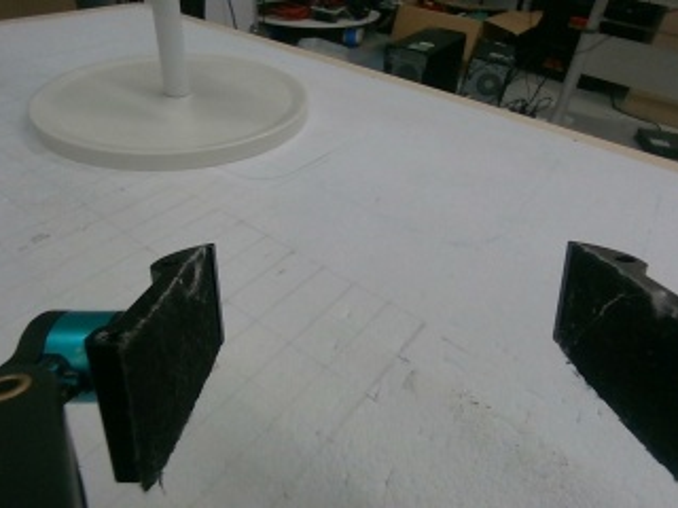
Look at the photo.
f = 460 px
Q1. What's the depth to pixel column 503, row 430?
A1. 16.9 cm

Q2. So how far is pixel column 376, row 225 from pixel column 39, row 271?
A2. 17.2 cm

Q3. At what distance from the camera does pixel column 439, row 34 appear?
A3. 176.9 cm

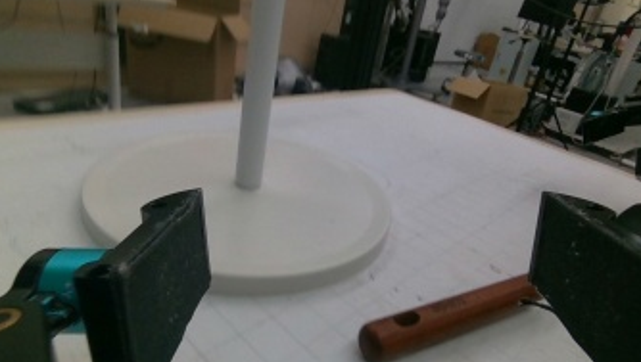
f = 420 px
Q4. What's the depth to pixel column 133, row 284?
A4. 6.6 cm

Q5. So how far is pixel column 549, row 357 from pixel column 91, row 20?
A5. 232.8 cm

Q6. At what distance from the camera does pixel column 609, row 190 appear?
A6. 47.4 cm

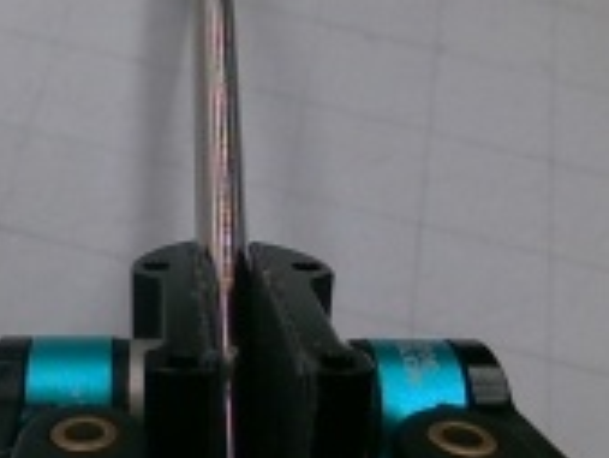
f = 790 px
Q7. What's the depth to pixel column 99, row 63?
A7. 14.2 cm

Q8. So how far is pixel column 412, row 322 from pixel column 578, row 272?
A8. 3.4 cm

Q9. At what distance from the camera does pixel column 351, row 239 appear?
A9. 14.1 cm

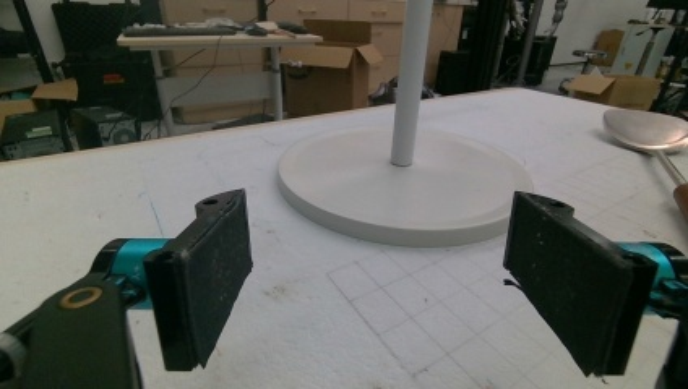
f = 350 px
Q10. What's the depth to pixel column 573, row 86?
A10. 248.2 cm

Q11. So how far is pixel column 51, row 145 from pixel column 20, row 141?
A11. 7.8 cm

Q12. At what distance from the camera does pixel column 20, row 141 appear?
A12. 117.1 cm

